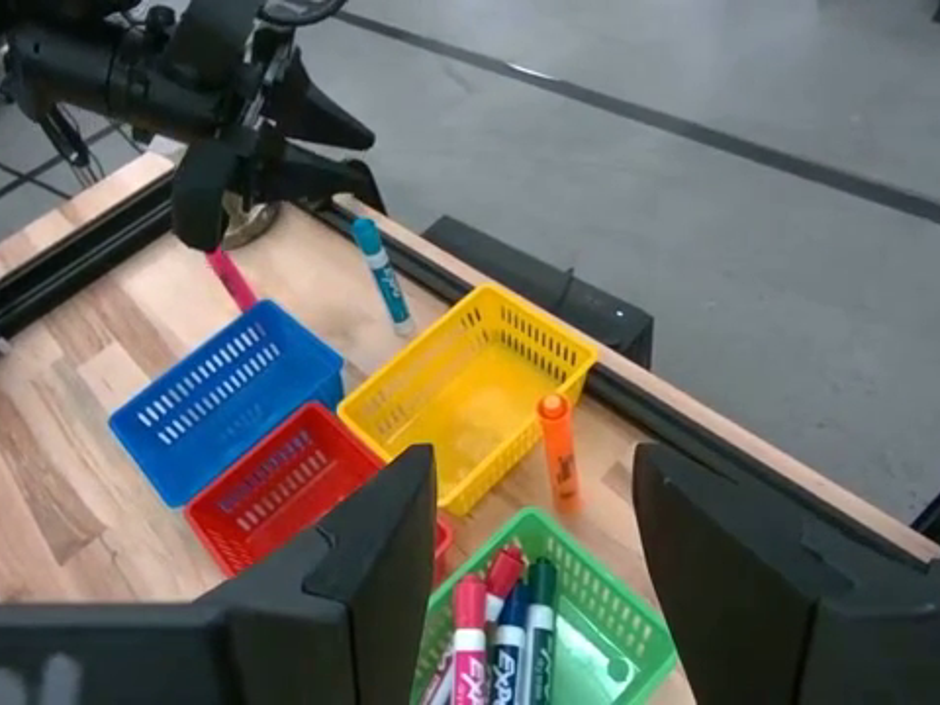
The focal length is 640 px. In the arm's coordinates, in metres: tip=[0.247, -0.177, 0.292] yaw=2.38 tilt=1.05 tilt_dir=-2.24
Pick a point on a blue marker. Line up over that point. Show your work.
Blue marker: at (365, 228)
Going straight down, the gripper lands: below the picture
Offset right in the picture ≈ -0.121 m
Offset up in the picture ≈ 0.309 m
Picture right, in the arm's axes = (cos(yaw), sin(yaw)) = (cos(2.38), sin(2.38)) = (-0.724, 0.690)
Picture up, in the arm's axes = (-sin(yaw), cos(yaw)) = (-0.690, -0.724)
Move = offset right × picture right + offset up × picture up = -0.121 × (-0.724, 0.690) + 0.309 × (-0.690, -0.724) = (-0.126, -0.307) m
New position = tip + move = (0.247, -0.177) + (-0.126, -0.307) = (0.121, -0.484) m
Length of the move = √((-0.126)² + (-0.307)²) = 0.332 m
Lined up before moving (within 0.02 m)? 0.332 ≥ 0.02, so no
